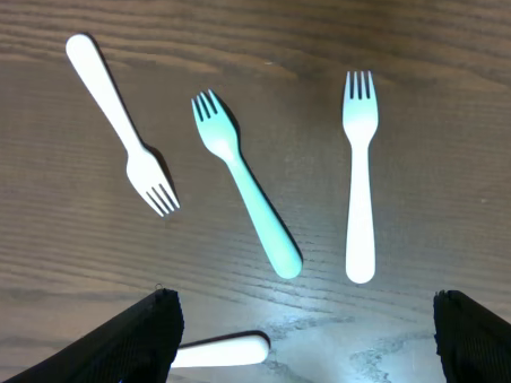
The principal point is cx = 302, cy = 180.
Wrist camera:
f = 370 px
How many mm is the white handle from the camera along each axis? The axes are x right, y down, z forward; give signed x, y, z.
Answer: (-66, 134, 289)
